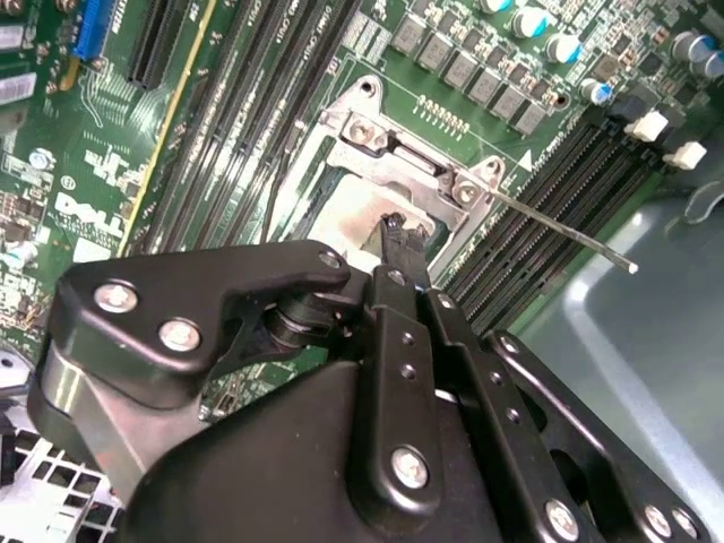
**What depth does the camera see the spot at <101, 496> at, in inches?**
About 9.7 inches.

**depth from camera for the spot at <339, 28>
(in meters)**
About 0.145 meters.

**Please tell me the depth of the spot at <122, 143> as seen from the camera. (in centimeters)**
About 16.4 centimeters.

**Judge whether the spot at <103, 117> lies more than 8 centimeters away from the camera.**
Yes.

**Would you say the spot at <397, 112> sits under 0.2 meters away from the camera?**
Yes.

